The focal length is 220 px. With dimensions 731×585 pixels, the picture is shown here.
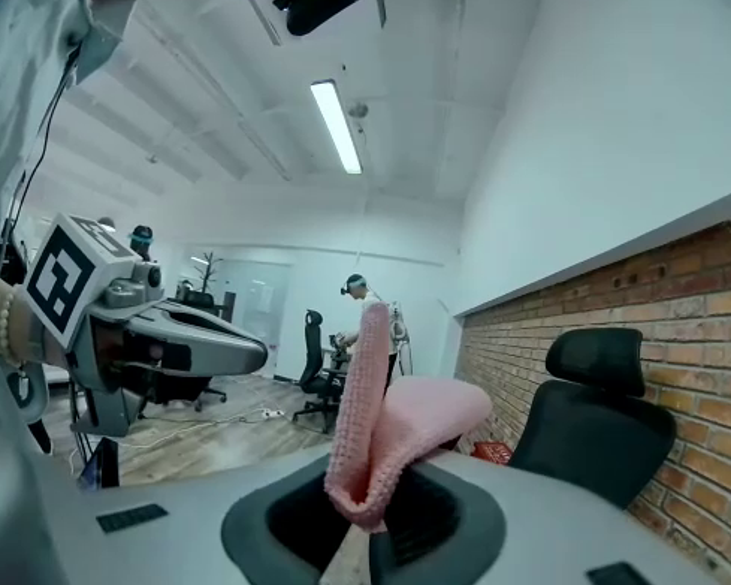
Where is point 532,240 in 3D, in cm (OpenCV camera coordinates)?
(91.0, -31.2, 106.5)

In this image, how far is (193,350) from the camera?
0.484ft

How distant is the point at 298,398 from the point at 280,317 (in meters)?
1.491

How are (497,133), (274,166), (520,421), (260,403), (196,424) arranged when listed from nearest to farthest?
(520,421) → (196,424) → (497,133) → (260,403) → (274,166)

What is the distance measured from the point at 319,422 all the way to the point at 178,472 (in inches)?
59.42

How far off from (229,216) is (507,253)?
15.810 feet

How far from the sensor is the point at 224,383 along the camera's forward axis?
9.013ft

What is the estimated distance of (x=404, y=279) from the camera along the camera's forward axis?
3.418m

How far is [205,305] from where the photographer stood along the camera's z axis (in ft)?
7.862

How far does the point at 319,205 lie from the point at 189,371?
4100 mm

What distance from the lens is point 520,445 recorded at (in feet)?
2.043

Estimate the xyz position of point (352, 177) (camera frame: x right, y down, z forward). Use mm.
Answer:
(-232, -2006, 3755)

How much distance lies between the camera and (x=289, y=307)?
12.194 ft

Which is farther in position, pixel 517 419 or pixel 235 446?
pixel 235 446

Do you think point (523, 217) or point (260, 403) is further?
point (260, 403)

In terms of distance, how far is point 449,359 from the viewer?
3002mm

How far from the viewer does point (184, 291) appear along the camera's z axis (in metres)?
2.270

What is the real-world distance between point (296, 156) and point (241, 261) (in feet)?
7.084

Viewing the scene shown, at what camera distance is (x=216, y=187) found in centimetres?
432.5

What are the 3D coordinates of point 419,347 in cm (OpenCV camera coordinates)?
(80.1, 80.9, 318.7)

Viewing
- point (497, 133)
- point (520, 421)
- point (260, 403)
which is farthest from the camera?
point (260, 403)

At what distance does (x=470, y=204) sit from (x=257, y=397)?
3.915m
